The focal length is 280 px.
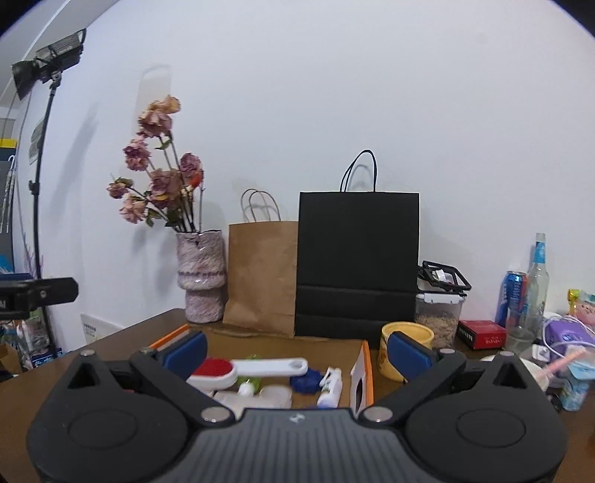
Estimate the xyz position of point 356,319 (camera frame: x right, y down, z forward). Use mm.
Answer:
(119, 106, 561)

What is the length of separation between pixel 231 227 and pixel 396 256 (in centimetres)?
42.7

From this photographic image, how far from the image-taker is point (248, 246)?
686 mm

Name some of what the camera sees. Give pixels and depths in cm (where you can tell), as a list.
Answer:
- orange-rimmed cardboard box (366, 368): 35.0 cm
- yellow mug (386, 366)
- glass bottle (537, 282)
- can (513, 294): 50.2 cm
- white tube (331, 386): 38.0 cm
- food container (439, 316): 51.9 cm

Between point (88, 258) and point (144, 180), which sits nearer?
point (144, 180)

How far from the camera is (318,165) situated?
0.652 metres

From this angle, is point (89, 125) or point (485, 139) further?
point (89, 125)

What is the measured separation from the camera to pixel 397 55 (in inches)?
21.10

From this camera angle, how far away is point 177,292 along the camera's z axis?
33.54 inches

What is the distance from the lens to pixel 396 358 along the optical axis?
0.118 meters

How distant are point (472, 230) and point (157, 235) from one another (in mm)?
930

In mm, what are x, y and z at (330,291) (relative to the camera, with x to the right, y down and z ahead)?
(66, 48, 573)

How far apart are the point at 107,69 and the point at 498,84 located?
63.69 inches

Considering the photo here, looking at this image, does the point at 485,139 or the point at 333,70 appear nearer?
the point at 485,139

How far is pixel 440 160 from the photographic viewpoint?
22.10 inches

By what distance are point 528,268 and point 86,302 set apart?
1717mm

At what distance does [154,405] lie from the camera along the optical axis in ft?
0.176

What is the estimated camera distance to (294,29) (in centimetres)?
60.1
